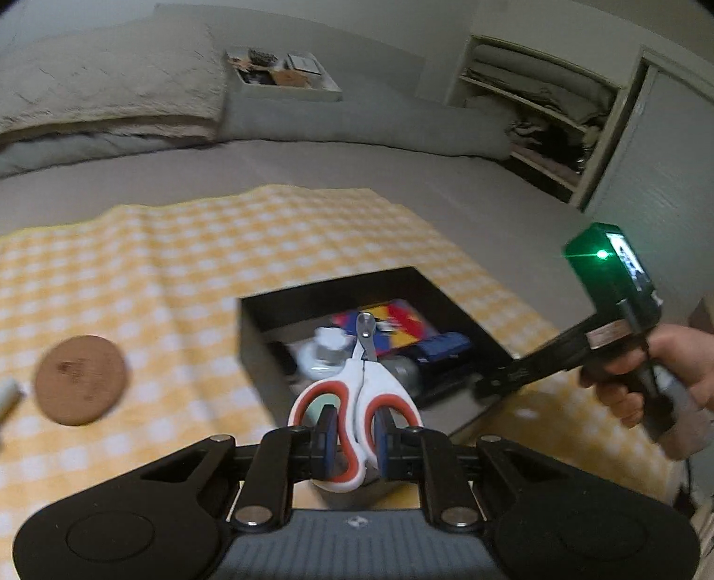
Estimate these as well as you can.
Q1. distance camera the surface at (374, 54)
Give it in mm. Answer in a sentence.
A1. The camera is separated from the surface at (374, 54) by 1220 millimetres.

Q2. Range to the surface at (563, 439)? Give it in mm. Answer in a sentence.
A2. From the look of it, the surface at (563, 439) is 310 millimetres from the camera.

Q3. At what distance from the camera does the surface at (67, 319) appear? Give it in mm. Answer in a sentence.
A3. The picture puts the surface at (67, 319) at a depth of 269 millimetres.

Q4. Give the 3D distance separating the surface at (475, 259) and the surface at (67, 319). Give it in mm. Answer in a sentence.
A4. Between the surface at (475, 259) and the surface at (67, 319), the distance is 627 millimetres.

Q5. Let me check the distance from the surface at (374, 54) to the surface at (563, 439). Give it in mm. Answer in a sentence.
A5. The actual distance between the surface at (374, 54) and the surface at (563, 439) is close to 1473 millimetres.

